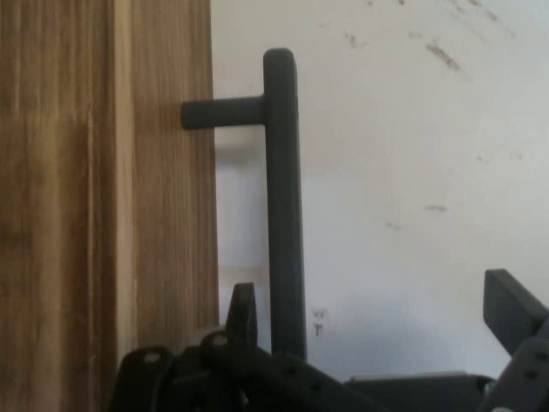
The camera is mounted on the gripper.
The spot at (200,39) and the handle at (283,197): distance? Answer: approximately 0.117 meters
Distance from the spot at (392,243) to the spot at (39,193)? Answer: approximately 0.187 meters
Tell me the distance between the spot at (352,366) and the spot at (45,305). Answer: approximately 0.174 meters
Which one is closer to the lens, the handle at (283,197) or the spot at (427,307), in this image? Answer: the handle at (283,197)
